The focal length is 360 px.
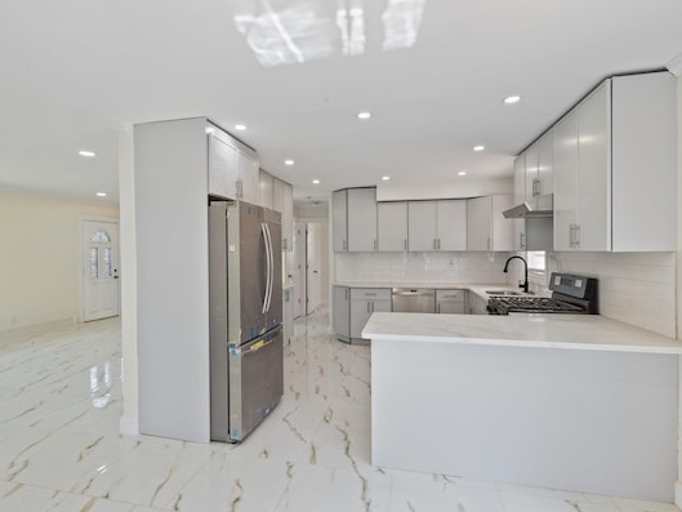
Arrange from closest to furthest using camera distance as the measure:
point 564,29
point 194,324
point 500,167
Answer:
1. point 564,29
2. point 194,324
3. point 500,167

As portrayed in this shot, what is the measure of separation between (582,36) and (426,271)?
4.23 metres

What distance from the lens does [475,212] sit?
5.17 meters

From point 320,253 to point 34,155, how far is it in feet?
21.4

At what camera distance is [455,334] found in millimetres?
2177

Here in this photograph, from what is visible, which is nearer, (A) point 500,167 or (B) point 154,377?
(B) point 154,377

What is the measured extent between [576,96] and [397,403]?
2251 mm

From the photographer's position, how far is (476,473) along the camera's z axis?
2.27m

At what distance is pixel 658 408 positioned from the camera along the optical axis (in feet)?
6.89

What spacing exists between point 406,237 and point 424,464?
3.54 m

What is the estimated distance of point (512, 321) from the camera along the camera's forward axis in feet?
8.37

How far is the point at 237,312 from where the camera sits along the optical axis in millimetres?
2596

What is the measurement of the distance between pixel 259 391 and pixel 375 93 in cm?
234

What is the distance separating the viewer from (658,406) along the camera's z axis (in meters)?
2.10

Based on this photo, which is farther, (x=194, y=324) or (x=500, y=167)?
(x=500, y=167)

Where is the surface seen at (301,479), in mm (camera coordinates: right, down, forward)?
(-249, 1364, 2213)

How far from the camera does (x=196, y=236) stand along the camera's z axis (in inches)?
101

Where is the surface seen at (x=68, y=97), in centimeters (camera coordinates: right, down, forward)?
(-171, -99, 216)

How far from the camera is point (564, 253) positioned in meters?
3.54

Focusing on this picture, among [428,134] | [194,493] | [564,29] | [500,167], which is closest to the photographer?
[564,29]

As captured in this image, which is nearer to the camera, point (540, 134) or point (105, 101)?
point (105, 101)

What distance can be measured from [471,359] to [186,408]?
2009mm

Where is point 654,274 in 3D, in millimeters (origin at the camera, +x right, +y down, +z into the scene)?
(1849, 107, 2297)
